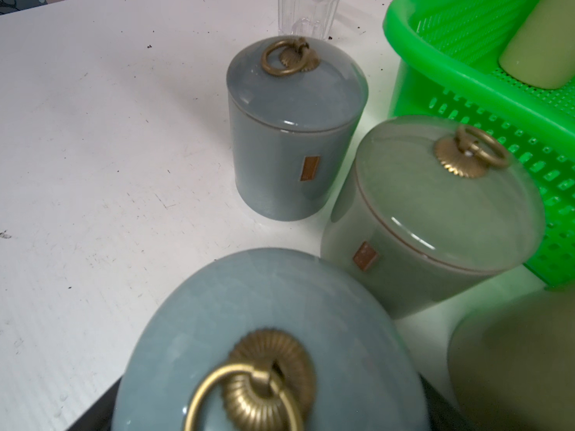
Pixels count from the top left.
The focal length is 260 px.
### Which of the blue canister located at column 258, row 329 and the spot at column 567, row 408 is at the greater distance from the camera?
the spot at column 567, row 408

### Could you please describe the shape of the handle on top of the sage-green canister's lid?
The handle is shaped like a ring.

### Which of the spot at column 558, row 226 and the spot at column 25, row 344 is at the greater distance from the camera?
the spot at column 558, row 226

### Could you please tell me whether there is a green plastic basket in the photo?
Yes, there is.

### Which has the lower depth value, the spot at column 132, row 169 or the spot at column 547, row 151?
the spot at column 547, row 151

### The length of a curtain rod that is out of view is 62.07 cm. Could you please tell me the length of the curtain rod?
62.07 cm

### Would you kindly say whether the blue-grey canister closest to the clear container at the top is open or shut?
It is shut, with its lid on.

